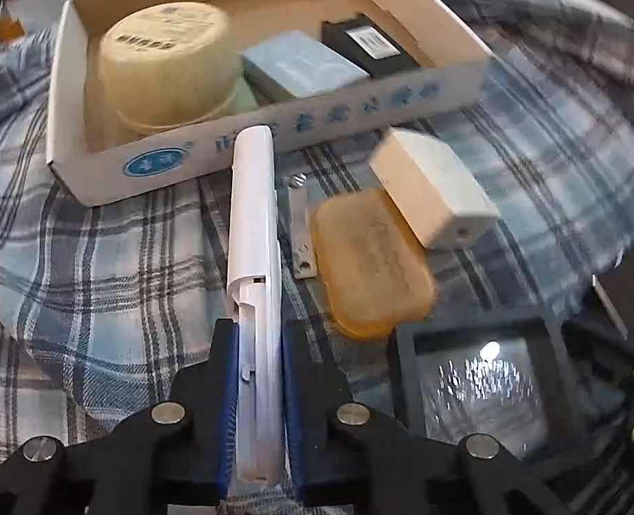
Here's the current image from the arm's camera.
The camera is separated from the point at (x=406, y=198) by 16.7 cm.
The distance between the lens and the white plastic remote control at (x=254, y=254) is 13.1 cm.
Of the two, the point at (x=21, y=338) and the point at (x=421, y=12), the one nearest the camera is the point at (x=21, y=338).
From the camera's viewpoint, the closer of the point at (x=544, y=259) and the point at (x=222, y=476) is the point at (x=222, y=476).
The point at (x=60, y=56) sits 20.0 cm from the camera.
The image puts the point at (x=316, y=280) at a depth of 17.9 cm.
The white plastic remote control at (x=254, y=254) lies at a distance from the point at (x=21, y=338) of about 10.9 cm.
